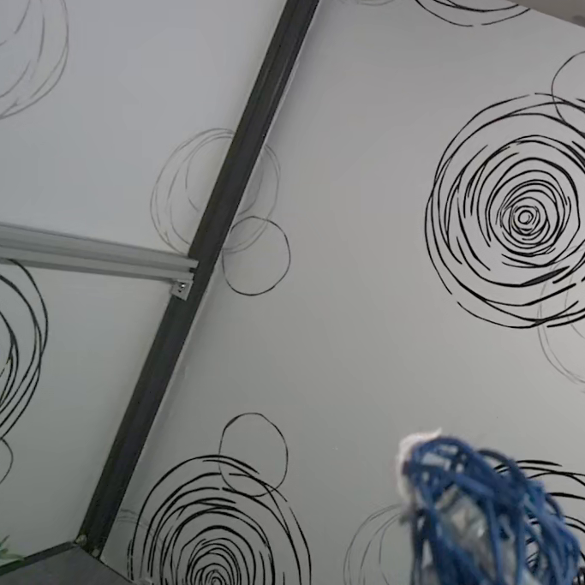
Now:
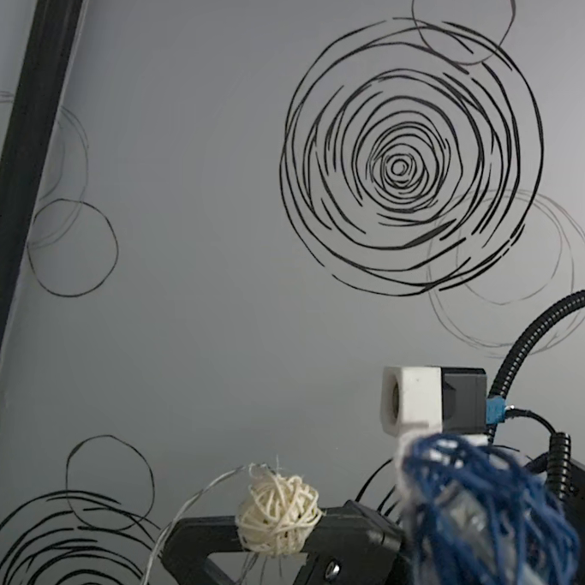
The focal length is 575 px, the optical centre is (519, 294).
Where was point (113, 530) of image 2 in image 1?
[249, 495]
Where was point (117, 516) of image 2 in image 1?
[254, 483]
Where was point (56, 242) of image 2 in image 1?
[244, 250]
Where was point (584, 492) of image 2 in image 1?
moved
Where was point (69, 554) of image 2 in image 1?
[212, 510]
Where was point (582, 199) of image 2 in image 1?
out of view
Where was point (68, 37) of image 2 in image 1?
[279, 91]
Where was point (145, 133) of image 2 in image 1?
[324, 170]
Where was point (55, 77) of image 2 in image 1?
[265, 121]
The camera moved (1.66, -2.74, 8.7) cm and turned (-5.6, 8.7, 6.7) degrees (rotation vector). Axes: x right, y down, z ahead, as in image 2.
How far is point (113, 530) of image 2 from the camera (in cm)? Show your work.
In image 1: (249, 495)
Lens distortion: small, but non-square pixels can throw off triangulation
Estimated depth ~ 73.5 cm
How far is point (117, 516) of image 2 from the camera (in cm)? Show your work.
In image 1: (254, 483)
Lens distortion: small, but non-square pixels can throw off triangulation
Estimated depth ~ 73.4 cm
